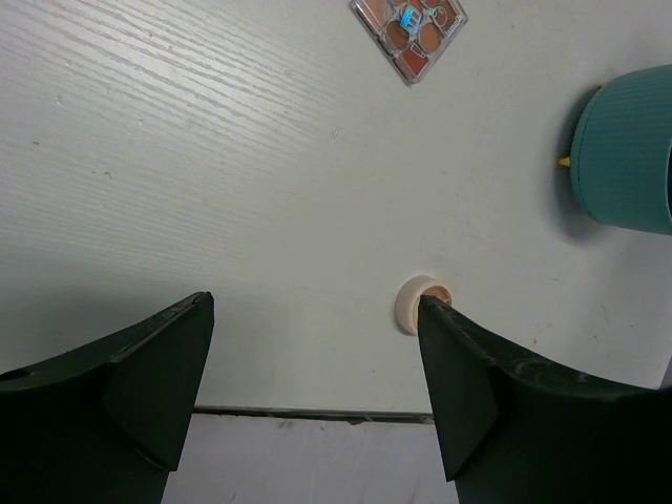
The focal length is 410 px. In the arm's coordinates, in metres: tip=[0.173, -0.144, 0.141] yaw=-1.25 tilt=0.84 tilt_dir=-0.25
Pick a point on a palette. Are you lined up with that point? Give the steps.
Palette: at (414, 30)
Going straight down, the gripper lands at: (215, 246)
Gap right in the picture ≈ 0.144 m
Gap up in the picture ≈ 0.142 m
Picture right, in the arm's axes = (cos(yaw), sin(yaw)) = (cos(-1.25), sin(-1.25)) = (0.315, -0.949)
Picture up, in the arm's axes = (-sin(yaw), cos(yaw)) = (0.949, 0.315)
Move = gap right × picture right + gap up × picture up = 0.144 × (0.315, -0.949) + 0.142 × (0.949, 0.315) = (0.180, -0.092) m
Goal = tip + move = (0.173, -0.144) + (0.180, -0.092) = (0.353, -0.236) m
Distance to move = √(0.180² + (-0.092)²) = 0.202 m
Lined up (within 0.02 m)? 0.202 ≥ 0.02, so no
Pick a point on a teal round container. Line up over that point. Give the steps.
Teal round container: at (622, 144)
Going straight down, the gripper lands at: (215, 246)
Gap right in the picture ≈ 0.321 m
Gap up in the picture ≈ 0.067 m
Picture right, in the arm's axes = (cos(yaw), sin(yaw)) = (cos(-1.25), sin(-1.25)) = (0.315, -0.949)
Picture up, in the arm's axes = (-sin(yaw), cos(yaw)) = (0.949, 0.315)
Move = gap right × picture right + gap up × picture up = 0.321 × (0.315, -0.949) + 0.067 × (0.949, 0.315) = (0.165, -0.284) m
Goal = tip + move = (0.173, -0.144) + (0.165, -0.284) = (0.338, -0.428) m
Distance to move = √(0.165² + (-0.284)²) = 0.328 m
Lined up before moving (within 0.02 m)? 0.328 ≥ 0.02, so no
